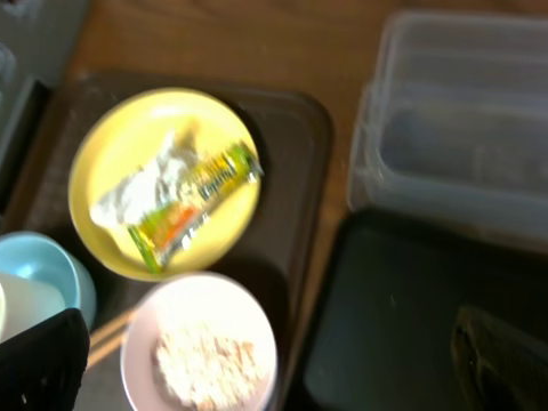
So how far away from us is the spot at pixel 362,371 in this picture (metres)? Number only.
0.302

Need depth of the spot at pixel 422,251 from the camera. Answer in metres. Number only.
0.321

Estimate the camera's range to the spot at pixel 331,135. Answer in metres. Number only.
0.358

